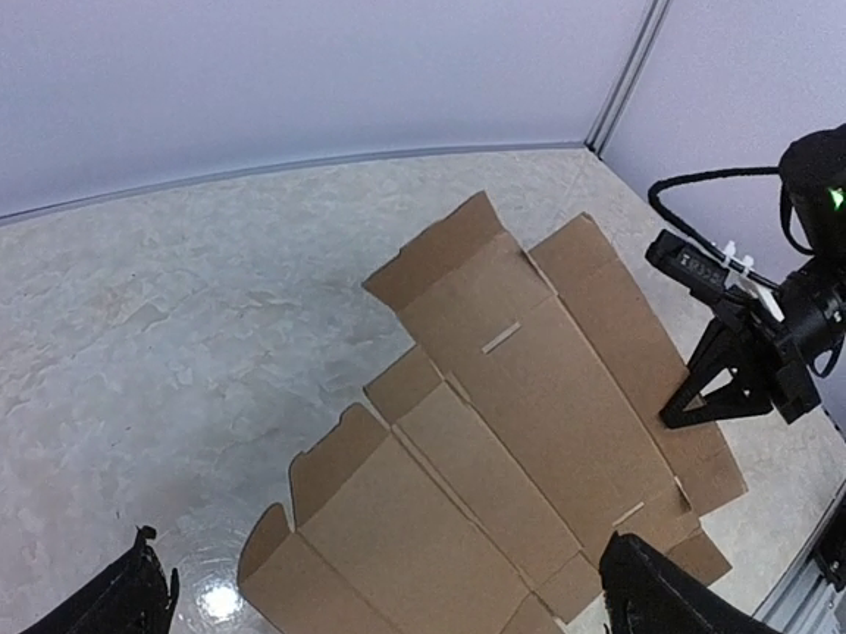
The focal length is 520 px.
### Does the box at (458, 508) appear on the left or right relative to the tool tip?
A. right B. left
A. right

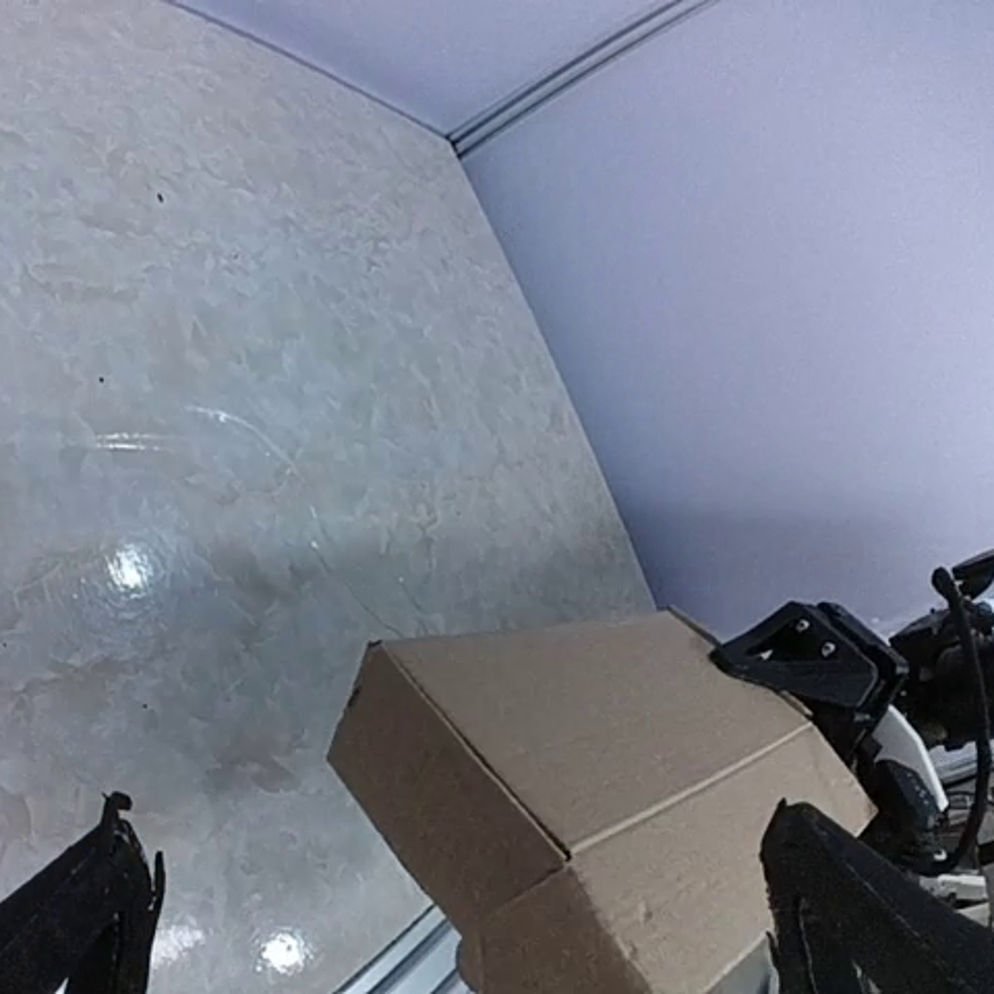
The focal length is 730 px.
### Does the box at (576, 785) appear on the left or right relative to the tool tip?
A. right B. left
A. right

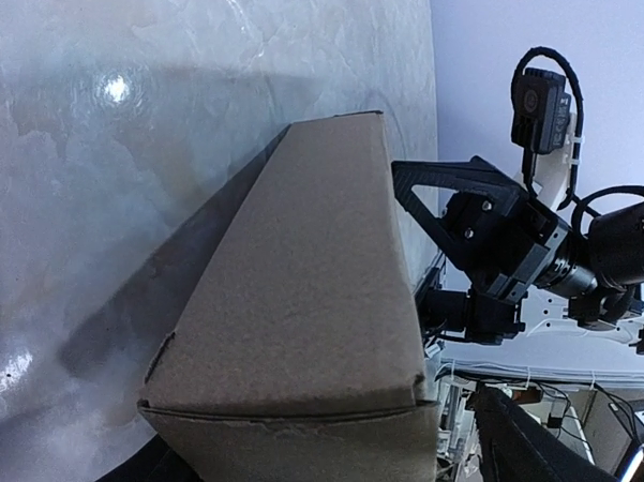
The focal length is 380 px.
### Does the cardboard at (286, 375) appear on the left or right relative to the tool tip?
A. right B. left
B. left

